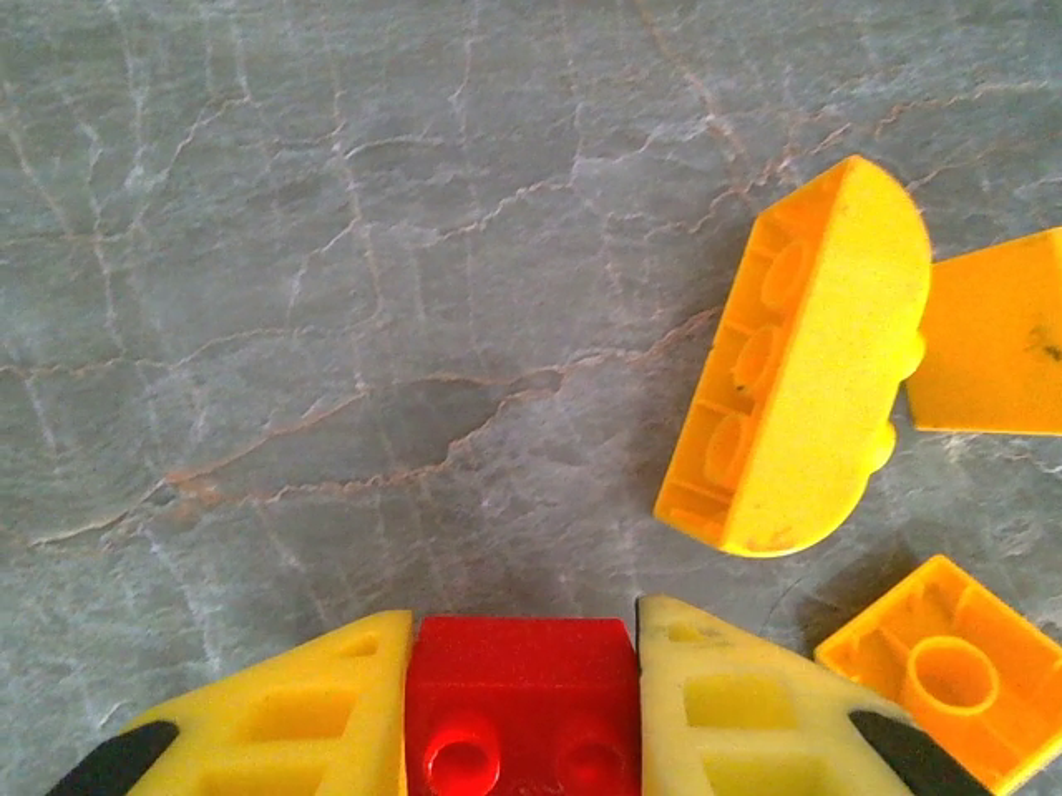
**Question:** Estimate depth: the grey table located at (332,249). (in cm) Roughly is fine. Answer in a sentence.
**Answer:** Measured from the camera, the grey table located at (332,249) is 12 centimeters away.

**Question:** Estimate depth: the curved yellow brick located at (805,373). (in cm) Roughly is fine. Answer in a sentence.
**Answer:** Measured from the camera, the curved yellow brick located at (805,373) is 10 centimeters away.

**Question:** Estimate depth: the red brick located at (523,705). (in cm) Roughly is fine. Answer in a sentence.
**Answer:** Measured from the camera, the red brick located at (523,705) is 8 centimeters away.

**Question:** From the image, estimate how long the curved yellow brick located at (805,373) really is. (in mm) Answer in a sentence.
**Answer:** The real-world length of the curved yellow brick located at (805,373) comes to approximately 62 millimeters.

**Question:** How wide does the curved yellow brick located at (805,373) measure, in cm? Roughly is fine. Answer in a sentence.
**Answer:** A gripper closing on the curved yellow brick located at (805,373) needs an opening of about 3 centimeters.

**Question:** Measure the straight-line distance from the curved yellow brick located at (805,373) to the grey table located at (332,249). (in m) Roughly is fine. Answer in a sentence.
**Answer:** Taking depth into account, the curved yellow brick located at (805,373) and the grey table located at (332,249) are 0.08 meters apart.

